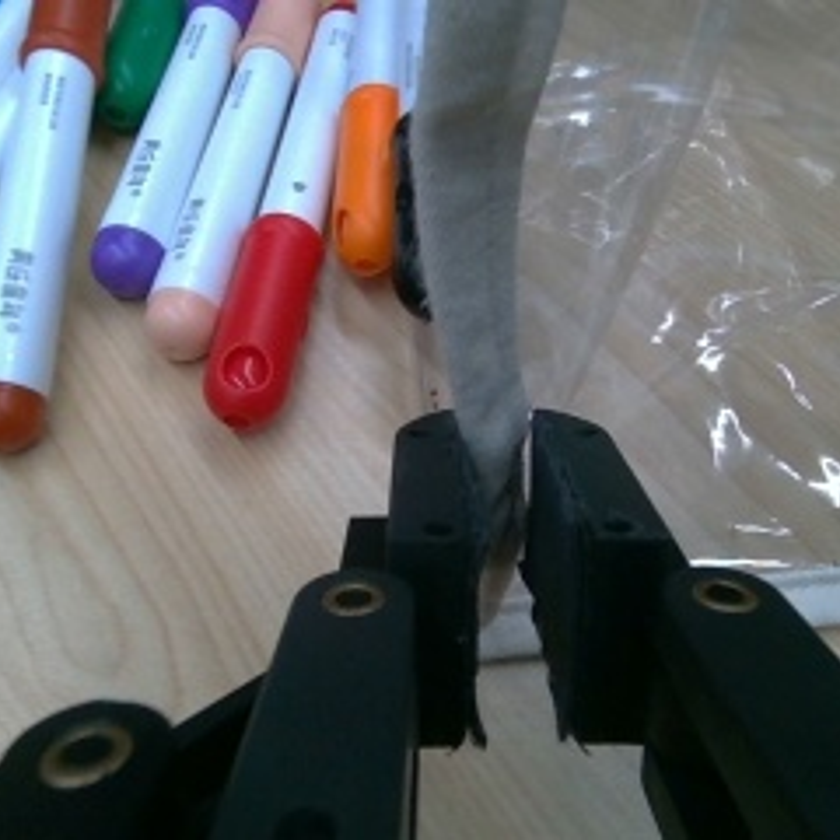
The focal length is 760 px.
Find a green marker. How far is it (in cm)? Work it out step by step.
Position in the image: (131, 47)
Endpoints: (110, 48), (162, 70)
Apparent size = √((162 − 110)² + (70 − 48)²) = 56 px
Actual size ≈ 1.4 cm
Distance = focal length × actual size / apparent size = 760 × 1.4 / 56 = 19.0 cm
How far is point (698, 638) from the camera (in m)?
0.06
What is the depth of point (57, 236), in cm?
15.7
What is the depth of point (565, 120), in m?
0.21
